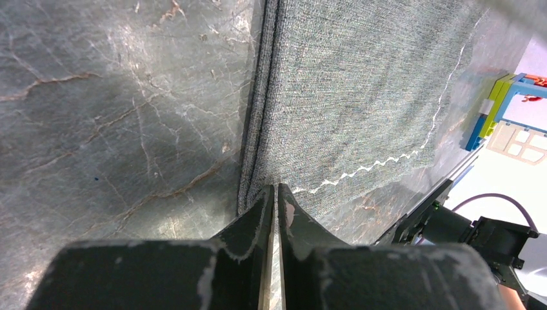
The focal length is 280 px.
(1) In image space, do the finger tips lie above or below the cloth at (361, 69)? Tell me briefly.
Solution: In the photo, the finger tips are below the cloth at (361, 69).
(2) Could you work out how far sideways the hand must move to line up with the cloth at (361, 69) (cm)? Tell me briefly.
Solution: Something like 5.1 cm right.
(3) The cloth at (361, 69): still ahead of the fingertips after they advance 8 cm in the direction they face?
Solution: No
